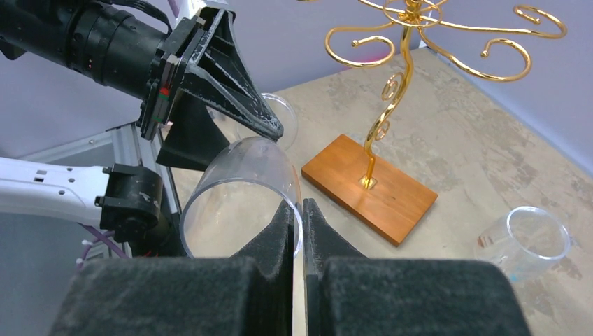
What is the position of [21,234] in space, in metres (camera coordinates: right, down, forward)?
(-0.469, 0.102, 0.501)

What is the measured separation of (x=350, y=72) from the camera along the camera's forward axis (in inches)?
29.74

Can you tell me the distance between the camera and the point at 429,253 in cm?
48.1

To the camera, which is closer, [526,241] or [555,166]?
[526,241]

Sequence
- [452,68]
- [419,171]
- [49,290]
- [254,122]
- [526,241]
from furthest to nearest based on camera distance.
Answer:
[452,68], [419,171], [49,290], [526,241], [254,122]

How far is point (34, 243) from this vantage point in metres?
0.49

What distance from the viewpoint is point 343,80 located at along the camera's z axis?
73.8 cm

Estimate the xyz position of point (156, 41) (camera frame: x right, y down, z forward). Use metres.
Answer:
(-0.107, -0.096, 0.221)

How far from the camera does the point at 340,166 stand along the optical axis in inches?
21.88

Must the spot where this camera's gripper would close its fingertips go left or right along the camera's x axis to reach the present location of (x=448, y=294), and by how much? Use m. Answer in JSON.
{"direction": "right", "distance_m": 0.017}

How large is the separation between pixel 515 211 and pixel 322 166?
309 mm

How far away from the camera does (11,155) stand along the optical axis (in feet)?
1.96

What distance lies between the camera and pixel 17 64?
49.3cm

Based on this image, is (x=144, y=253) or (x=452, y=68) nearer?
(x=144, y=253)

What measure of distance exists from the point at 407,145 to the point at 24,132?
0.75m

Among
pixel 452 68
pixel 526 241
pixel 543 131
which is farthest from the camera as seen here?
pixel 452 68

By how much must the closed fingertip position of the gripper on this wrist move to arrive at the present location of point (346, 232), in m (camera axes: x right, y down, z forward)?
(0.074, 0.083, 0.350)

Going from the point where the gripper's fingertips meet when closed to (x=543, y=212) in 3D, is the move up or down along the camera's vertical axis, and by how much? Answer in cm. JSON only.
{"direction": "down", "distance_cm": 2.6}

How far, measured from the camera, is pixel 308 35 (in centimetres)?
68.3

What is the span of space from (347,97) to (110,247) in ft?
1.80

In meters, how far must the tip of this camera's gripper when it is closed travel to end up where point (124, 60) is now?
0.17

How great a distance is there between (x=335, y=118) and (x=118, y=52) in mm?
490

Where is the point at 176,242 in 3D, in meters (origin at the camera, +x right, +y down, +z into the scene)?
(-0.202, 0.112, 0.487)

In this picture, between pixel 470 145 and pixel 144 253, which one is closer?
pixel 144 253

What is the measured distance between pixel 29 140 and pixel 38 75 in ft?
0.50

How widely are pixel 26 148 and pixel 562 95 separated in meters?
1.06

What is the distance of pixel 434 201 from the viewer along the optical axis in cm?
50.9
